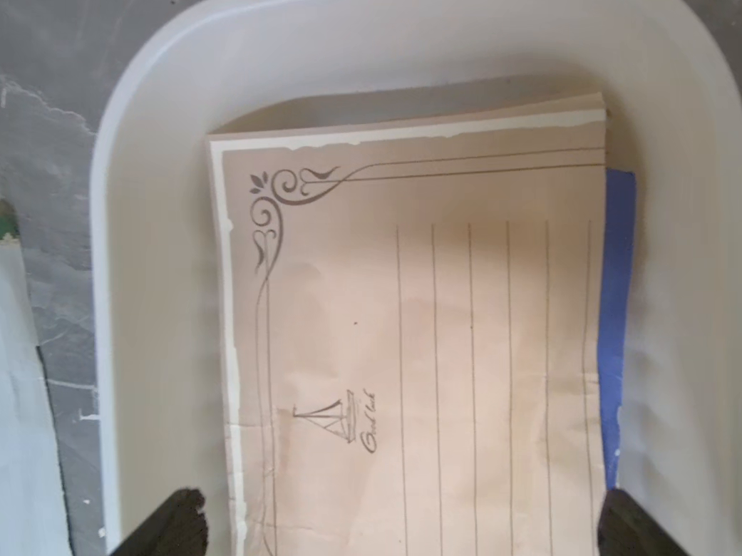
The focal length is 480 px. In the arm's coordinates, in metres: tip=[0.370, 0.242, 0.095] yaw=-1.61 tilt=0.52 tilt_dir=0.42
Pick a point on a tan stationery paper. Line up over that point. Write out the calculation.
Tan stationery paper: at (429, 331)
Spot straight below the gripper: (444, 397)
Offset right in the picture ≈ -0.005 m
Offset up in the picture ≈ 0.022 m
Picture right, in the arm's axes = (cos(yaw), sin(yaw)) = (cos(-1.61), sin(-1.61)) = (-0.039, -0.999)
Picture up, in the arm's axes = (-sin(yaw), cos(yaw)) = (0.999, -0.039)
Move = offset right × picture right + offset up × picture up = -0.005 × (-0.039, -0.999) + 0.022 × (0.999, -0.039) = (0.022, 0.004) m
New position = tip + move = (0.370, 0.242) + (0.022, 0.004) = (0.392, 0.246) m
Length of the move = √(0.022² + 0.004²) = 0.022 m
Lined up before the move (within 0.02 m)? 0.022 ≥ 0.02, so no
